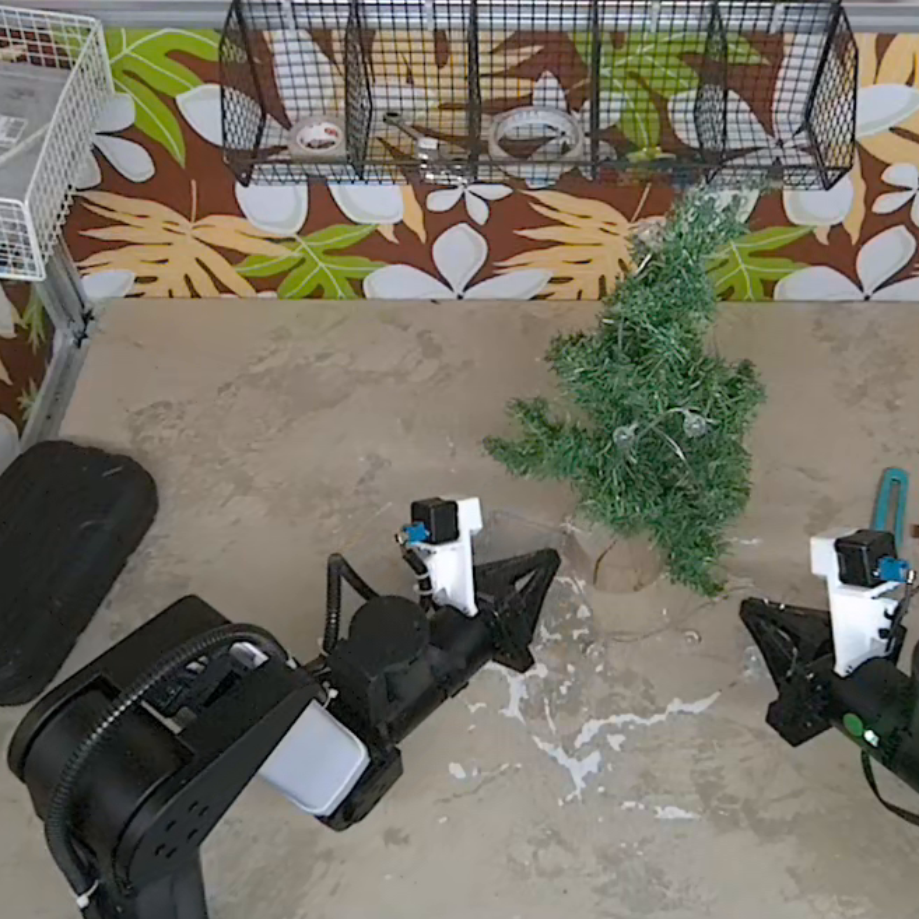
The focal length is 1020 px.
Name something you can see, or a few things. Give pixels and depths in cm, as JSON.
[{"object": "small green christmas tree", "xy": [646, 432], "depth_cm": 78.4}, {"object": "black oval case", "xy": [9, 599], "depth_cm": 91.1}]
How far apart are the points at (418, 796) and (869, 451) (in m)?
0.598
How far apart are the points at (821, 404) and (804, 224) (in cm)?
21.2
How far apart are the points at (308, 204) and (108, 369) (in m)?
0.309
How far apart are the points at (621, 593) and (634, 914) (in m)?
0.280
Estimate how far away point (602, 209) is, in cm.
114.4
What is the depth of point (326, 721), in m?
0.628
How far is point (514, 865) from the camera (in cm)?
83.7
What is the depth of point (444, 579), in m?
0.802
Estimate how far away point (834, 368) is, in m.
1.181
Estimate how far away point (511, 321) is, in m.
1.232
